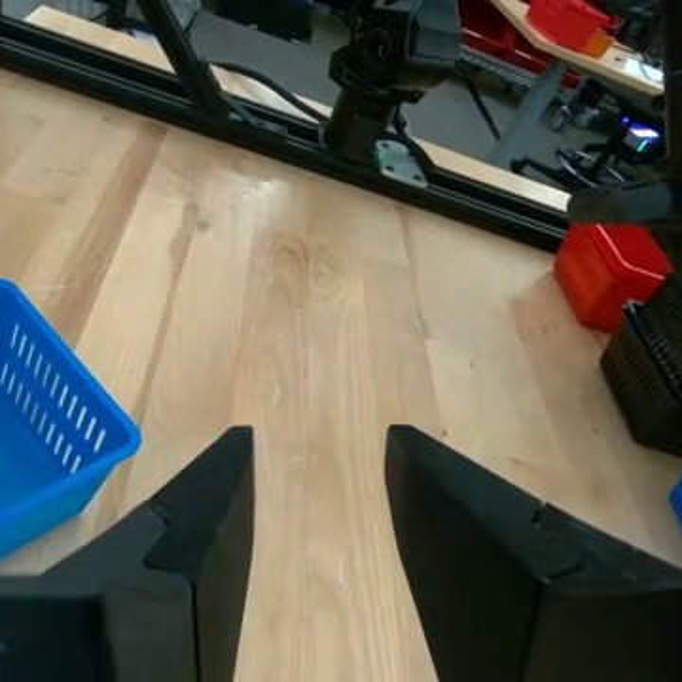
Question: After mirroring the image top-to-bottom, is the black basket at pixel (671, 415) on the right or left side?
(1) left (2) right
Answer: (2) right

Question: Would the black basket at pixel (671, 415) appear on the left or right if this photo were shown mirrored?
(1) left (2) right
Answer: (1) left

